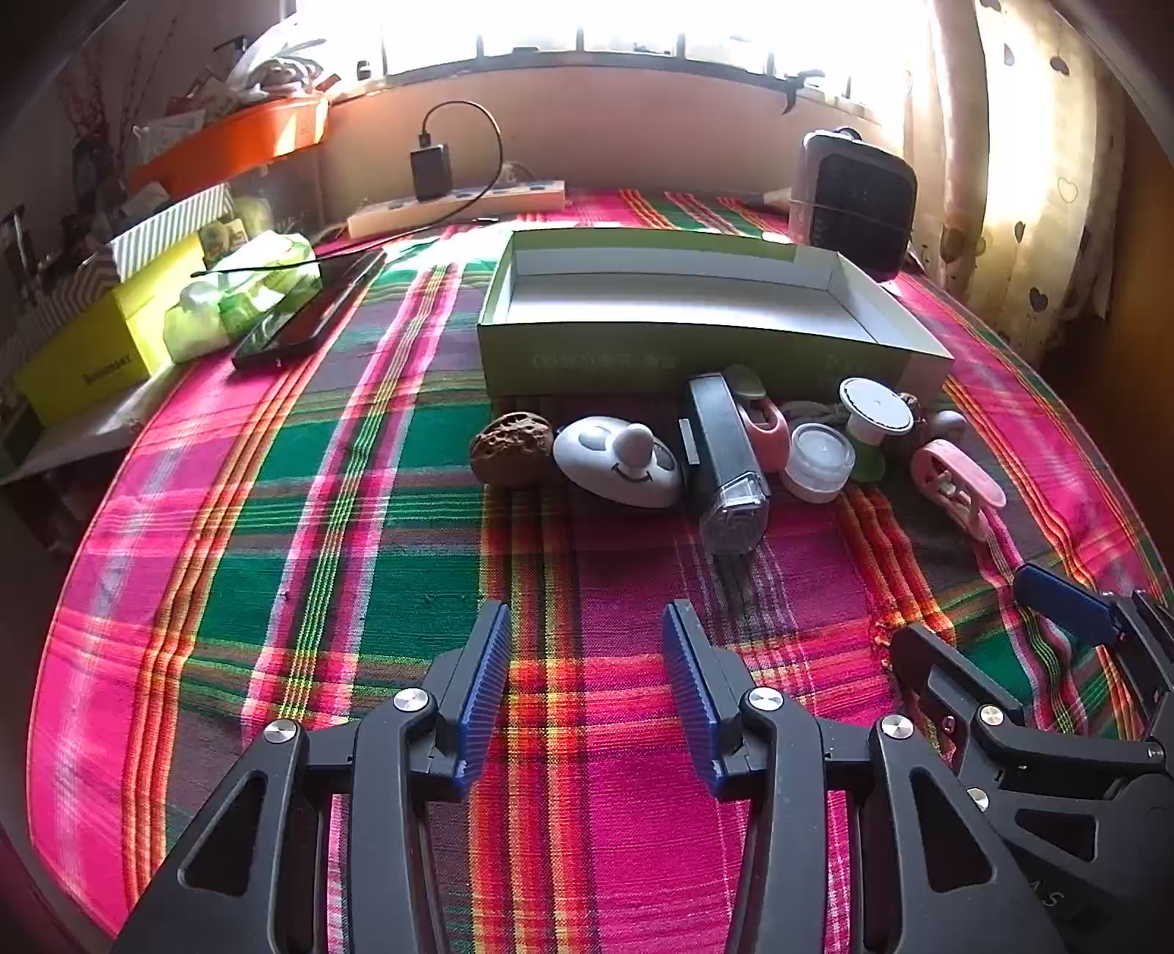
If the arm is centered on the pink clip and needs to be centered on the black light, does it move right or left in the camera view? -> left
Does a tool sliding straight from the green-and-white spool to the brown walnut-like ball move toward the image's right edge? -> no
Suppose a person claims the black phone is closer to the lens than the black light. Is that person right or wrong? -> wrong
Suppose a calibration error shifted a marker from the pink clip to the black phone. In which direction is the shift, left or right? -> left
A robot computes the horizontal offset from the green-and-white spool to the black phone in image pixels, with x increasing rightward. Is that offset positive or negative? -> negative
If a cover slid in from the right edge of the image, would the black light be hidden before or after the brown walnut-like ball? -> before
